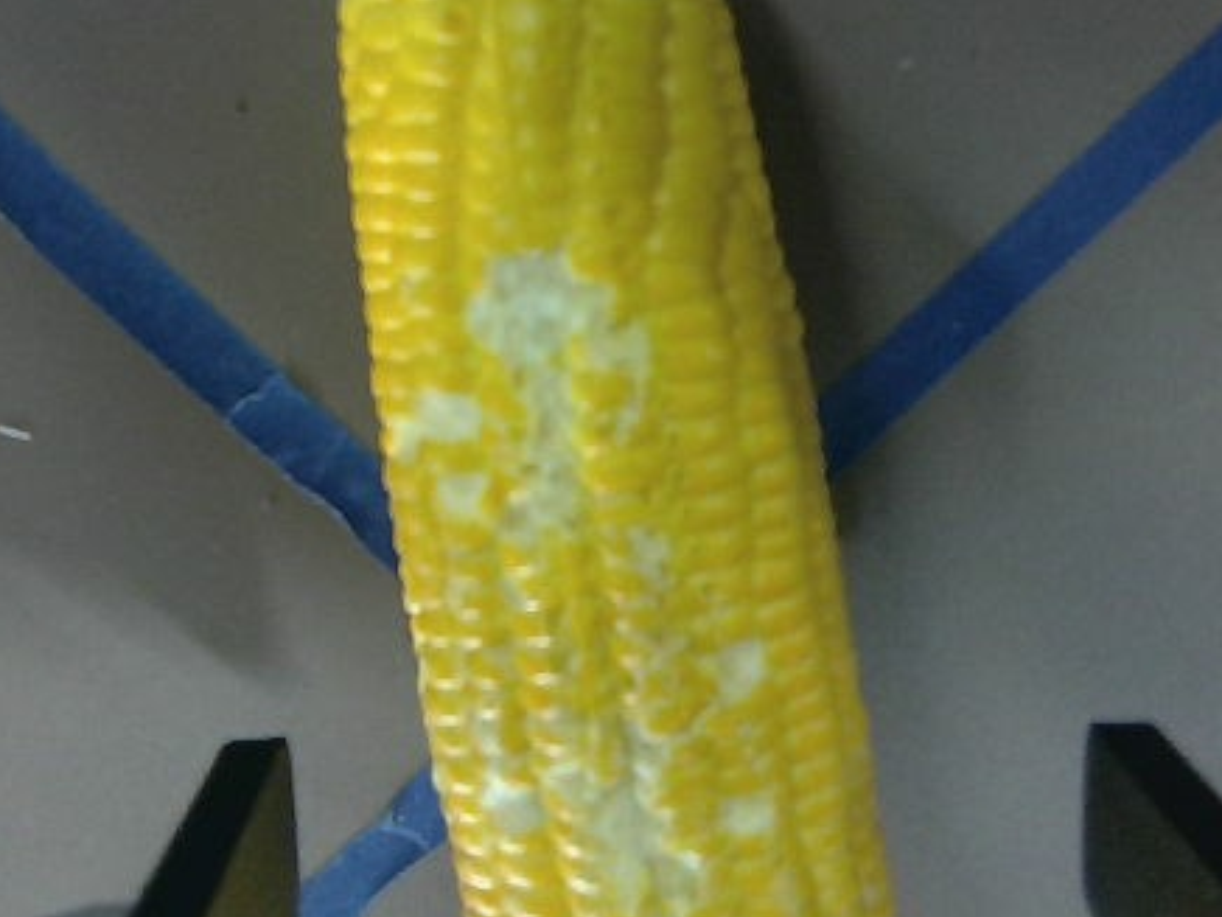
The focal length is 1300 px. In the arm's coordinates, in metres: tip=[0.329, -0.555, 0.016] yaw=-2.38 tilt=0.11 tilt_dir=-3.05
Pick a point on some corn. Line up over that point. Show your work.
Corn: at (573, 461)
Spot straight below the gripper: (680, 760)
Offset right in the image ~ -0.014 m
Offset up in the image ~ 0.046 m
Image right, in the arm's axes = (cos(yaw), sin(yaw)) = (cos(-2.38), sin(-2.38)) = (-0.724, -0.690)
Image up, in the arm's axes = (-sin(yaw), cos(yaw)) = (0.690, -0.724)
Move = offset right * image right + offset up * image up = -0.014 * (-0.724, -0.690) + 0.046 * (0.690, -0.724) = (0.042, -0.024) m
Target = tip + move = (0.329, -0.555) + (0.042, -0.024) = (0.371, -0.579) m
Length of the move = sqrt(0.042**2 + (-0.024)**2) = 0.048 m
Lined up to begin with (within 0.02 m)? 0.048 >= 0.02, so no
